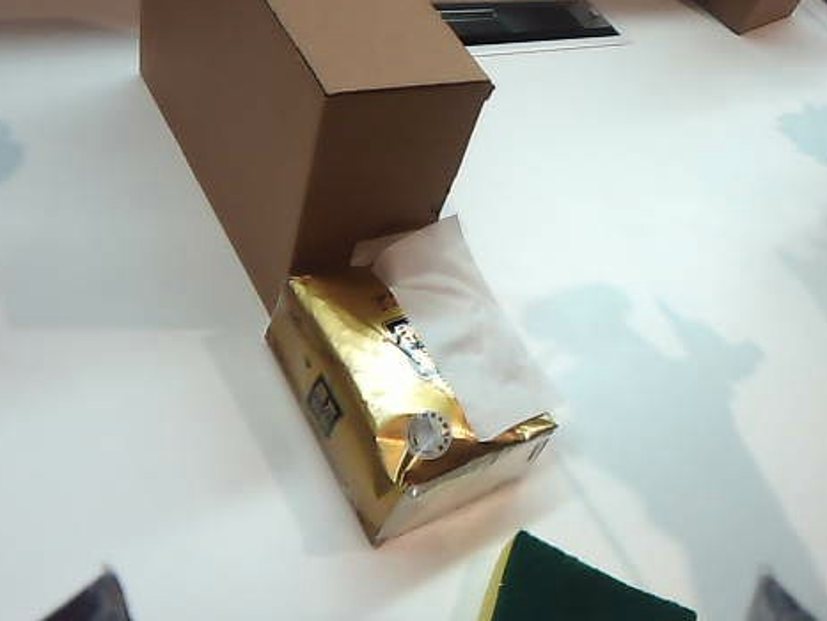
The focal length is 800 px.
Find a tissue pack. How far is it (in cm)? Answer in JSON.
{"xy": [401, 448], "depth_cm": 38.2}
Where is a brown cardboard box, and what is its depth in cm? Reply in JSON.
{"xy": [318, 98], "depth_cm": 35.3}
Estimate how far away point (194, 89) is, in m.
0.48
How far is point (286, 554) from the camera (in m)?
0.39
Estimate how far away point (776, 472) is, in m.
0.54
